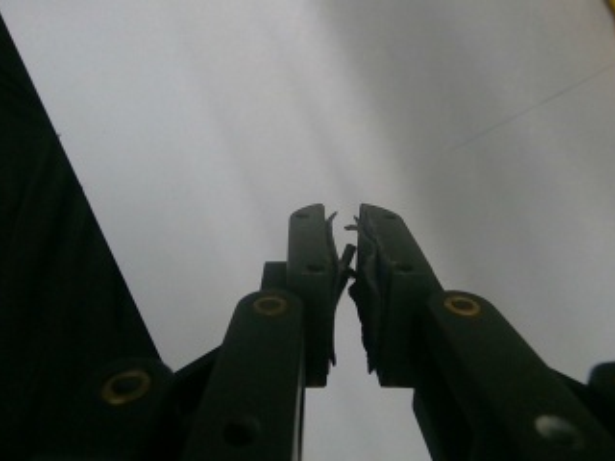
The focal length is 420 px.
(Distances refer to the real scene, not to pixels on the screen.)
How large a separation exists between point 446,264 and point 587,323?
86 mm

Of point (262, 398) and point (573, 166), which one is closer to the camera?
point (262, 398)

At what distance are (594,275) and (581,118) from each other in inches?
3.64

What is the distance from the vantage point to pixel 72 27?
267mm

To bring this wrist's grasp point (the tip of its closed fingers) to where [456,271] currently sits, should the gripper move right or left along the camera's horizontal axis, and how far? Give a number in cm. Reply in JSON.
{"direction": "right", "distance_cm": 7.8}

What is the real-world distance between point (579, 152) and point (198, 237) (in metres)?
0.231

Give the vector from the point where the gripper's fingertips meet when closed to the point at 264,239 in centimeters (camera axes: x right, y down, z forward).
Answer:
(-3.5, -0.1, 14.0)

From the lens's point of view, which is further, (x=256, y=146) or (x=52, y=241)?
(x=52, y=241)

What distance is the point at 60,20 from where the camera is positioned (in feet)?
0.880

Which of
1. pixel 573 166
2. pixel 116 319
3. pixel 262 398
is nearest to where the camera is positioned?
pixel 262 398

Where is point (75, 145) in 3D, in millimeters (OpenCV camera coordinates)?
(-146, -54, 263)

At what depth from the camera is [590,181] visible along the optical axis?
24.2 cm

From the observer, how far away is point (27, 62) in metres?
0.268

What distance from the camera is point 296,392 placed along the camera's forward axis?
5.5cm

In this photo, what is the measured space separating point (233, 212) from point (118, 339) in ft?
0.464

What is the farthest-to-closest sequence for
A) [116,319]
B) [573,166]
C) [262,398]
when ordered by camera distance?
[116,319]
[573,166]
[262,398]

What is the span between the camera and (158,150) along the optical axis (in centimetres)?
25.9

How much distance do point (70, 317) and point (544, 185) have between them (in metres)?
0.337

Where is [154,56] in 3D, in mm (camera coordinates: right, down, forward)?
(-96, -110, 263)

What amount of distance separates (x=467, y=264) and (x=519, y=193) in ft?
0.170

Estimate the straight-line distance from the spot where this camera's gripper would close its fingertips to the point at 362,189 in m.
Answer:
0.144

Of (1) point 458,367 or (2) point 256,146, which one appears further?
(2) point 256,146

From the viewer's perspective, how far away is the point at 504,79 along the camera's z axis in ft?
0.814

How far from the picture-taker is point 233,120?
0.844ft

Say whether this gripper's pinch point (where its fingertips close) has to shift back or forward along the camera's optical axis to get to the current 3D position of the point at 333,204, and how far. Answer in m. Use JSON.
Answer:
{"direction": "forward", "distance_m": 0.139}

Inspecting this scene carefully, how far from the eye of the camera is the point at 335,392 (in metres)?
0.246

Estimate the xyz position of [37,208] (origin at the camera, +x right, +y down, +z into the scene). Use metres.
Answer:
(-0.206, -0.017, 0.318)
